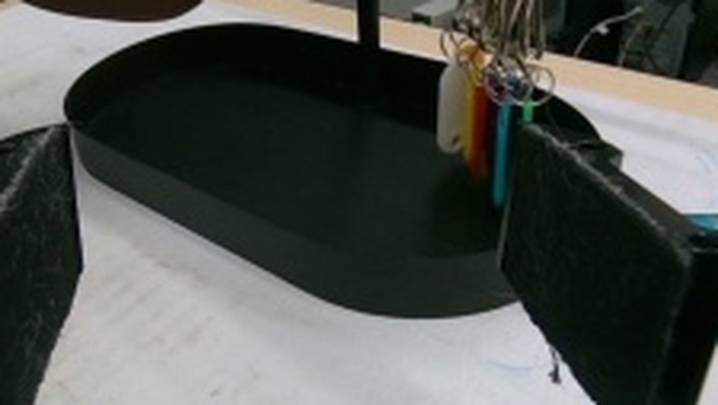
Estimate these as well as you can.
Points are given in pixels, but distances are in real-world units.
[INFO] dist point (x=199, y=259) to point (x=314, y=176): 7.8 cm
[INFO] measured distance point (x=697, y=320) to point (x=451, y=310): 19.1 cm
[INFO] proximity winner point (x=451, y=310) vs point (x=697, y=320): Point (x=697, y=320)
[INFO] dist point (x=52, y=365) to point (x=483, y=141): 19.8 cm
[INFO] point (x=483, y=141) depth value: 30.7 cm
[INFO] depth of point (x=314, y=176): 35.0 cm
